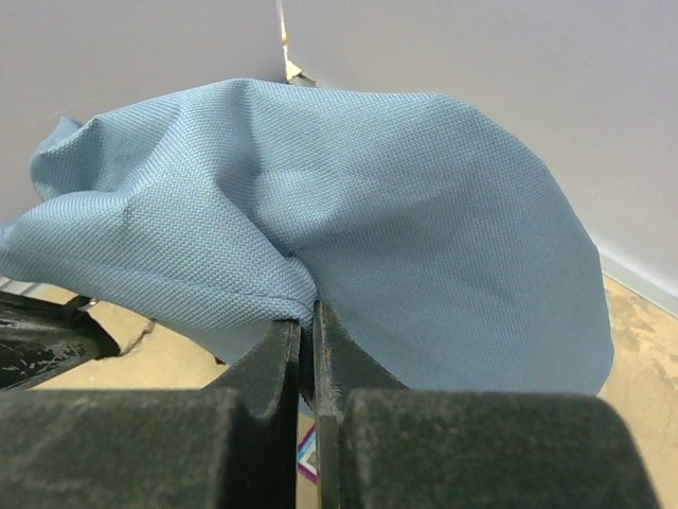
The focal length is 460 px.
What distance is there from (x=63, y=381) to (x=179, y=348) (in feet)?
0.423

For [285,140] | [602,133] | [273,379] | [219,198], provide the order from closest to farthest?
[273,379] < [219,198] < [285,140] < [602,133]

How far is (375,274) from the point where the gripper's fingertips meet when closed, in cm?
2.5

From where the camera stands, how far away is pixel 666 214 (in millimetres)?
472

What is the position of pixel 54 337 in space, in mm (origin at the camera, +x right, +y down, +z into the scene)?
(-94, 28, 146)

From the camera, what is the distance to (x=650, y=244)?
20.05 inches

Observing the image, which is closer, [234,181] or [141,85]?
[234,181]

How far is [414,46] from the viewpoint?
0.560 metres

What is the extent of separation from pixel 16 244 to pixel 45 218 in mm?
16

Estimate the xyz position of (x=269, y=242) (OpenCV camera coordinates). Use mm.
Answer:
(-20, -3, 129)

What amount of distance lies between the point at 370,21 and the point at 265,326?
0.559 metres

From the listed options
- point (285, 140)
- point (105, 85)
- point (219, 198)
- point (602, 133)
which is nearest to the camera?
point (219, 198)

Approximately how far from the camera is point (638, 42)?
389 mm

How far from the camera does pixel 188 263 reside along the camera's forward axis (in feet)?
0.406

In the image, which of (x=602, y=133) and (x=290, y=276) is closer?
(x=290, y=276)

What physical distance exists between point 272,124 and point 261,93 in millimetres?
12

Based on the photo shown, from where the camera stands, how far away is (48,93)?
1.670 feet

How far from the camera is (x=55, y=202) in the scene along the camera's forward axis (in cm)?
13.2

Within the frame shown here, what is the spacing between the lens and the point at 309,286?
0.129 metres

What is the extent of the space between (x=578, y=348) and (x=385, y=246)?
0.104m

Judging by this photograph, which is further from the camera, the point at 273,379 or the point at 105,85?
the point at 105,85

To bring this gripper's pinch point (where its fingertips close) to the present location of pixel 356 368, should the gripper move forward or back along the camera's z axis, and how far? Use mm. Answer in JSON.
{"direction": "back", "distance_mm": 61}

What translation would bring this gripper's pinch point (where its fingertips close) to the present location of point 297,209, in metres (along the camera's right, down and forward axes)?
(-0.002, -0.031, -0.013)

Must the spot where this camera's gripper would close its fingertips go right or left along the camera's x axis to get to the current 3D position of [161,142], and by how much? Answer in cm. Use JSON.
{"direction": "left", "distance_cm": 4.5}

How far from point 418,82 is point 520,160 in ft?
1.594

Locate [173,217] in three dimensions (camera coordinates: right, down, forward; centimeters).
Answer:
(-4.5, -1.0, 12.2)

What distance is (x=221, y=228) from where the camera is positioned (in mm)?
122
